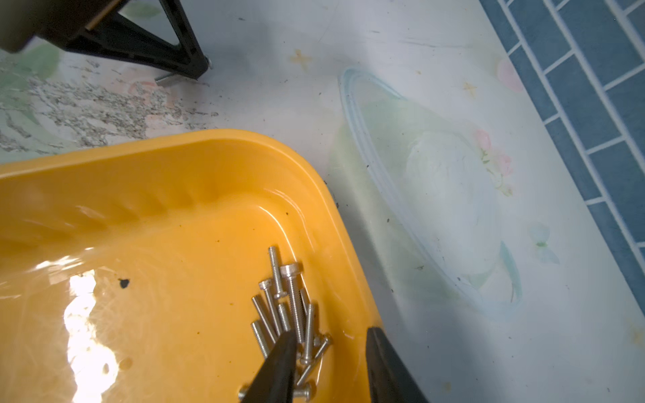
Sideways adjustment for the screws @ <294, 302>?
a) right 0.02 metres
b) left 0.02 metres
b
Question for the scene: gripper goes 0.1 metres ahead in its facing direction — is the screws @ <294, 302> still beyond it?
a) Yes
b) No
b
